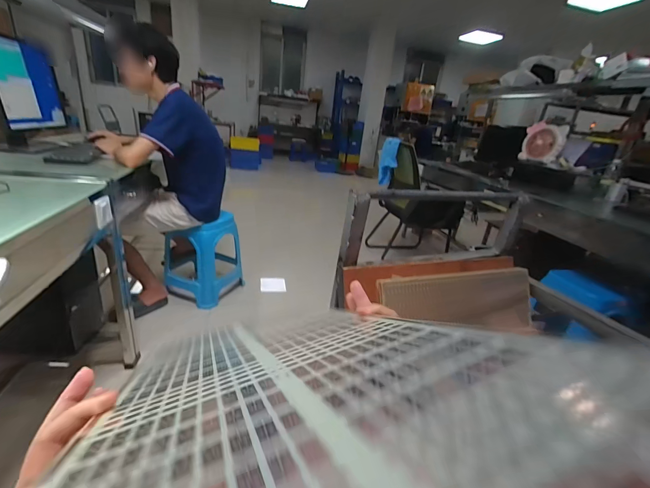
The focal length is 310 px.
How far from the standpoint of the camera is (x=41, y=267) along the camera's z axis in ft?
2.206

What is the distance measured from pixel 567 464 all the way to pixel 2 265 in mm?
1591

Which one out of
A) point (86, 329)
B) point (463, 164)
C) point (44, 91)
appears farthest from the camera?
point (463, 164)

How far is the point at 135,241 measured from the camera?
82.14 inches

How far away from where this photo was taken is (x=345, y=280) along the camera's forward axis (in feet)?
2.607

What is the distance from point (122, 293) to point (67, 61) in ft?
4.763

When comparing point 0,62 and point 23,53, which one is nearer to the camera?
point 0,62

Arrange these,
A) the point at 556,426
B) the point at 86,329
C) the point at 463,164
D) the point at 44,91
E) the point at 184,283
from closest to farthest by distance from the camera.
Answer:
the point at 556,426 → the point at 86,329 → the point at 44,91 → the point at 184,283 → the point at 463,164

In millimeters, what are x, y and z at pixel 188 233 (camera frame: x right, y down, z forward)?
(-711, -56, 1634)

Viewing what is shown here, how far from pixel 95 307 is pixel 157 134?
2.294 feet

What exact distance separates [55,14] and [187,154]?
0.563 m

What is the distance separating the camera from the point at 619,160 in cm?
131.3

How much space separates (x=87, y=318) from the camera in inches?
45.64

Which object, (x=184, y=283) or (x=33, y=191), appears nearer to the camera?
(x=33, y=191)

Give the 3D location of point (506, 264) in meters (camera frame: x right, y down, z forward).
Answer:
(0.585, 0.065, 1.009)

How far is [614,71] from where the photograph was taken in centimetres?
126.0

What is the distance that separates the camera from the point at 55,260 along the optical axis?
2.366ft

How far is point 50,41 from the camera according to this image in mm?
1562

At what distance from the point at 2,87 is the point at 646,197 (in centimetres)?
254.0

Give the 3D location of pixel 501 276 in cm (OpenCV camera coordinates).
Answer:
(58.4, 10.6, 103.7)

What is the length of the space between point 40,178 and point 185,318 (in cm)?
89.2

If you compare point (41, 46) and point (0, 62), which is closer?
point (0, 62)

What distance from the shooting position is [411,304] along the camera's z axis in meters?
1.281
